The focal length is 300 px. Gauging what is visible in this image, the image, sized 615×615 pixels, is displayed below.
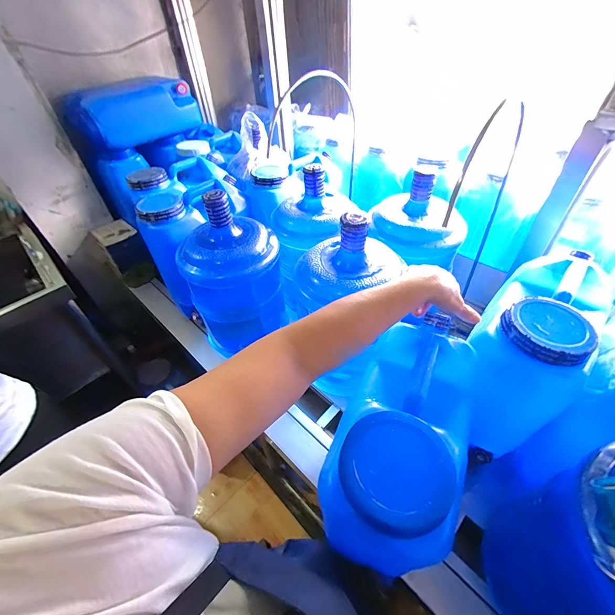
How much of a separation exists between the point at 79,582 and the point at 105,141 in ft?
4.467

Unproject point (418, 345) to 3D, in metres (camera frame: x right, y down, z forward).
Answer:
(0.161, 0.055, 0.442)

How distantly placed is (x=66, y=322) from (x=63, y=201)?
1.846ft

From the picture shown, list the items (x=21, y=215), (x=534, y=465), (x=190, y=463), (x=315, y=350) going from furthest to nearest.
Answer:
(x=21, y=215) → (x=534, y=465) → (x=315, y=350) → (x=190, y=463)

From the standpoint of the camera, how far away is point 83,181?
1203mm

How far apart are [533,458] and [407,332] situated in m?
0.433

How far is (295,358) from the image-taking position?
311mm

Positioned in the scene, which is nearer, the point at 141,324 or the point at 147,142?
the point at 147,142

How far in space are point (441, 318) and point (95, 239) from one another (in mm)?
1432

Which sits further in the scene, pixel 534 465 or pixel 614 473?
pixel 534 465

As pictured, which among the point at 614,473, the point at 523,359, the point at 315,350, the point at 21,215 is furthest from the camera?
the point at 21,215

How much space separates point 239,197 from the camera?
3.121 feet

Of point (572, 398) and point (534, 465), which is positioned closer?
point (572, 398)

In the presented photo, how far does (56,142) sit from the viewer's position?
1.089m

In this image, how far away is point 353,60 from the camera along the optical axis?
1.302 metres

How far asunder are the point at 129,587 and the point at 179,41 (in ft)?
6.214

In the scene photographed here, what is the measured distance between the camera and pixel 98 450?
0.585 ft

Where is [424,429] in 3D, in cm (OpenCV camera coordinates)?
(13.6, 14.2, 35.3)

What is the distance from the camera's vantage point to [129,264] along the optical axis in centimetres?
130.5

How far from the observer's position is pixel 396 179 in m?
1.101

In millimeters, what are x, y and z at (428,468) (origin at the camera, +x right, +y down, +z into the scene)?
(128, 170, 320)

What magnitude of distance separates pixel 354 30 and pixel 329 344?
1.503 m

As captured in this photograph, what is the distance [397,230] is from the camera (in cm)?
79.0
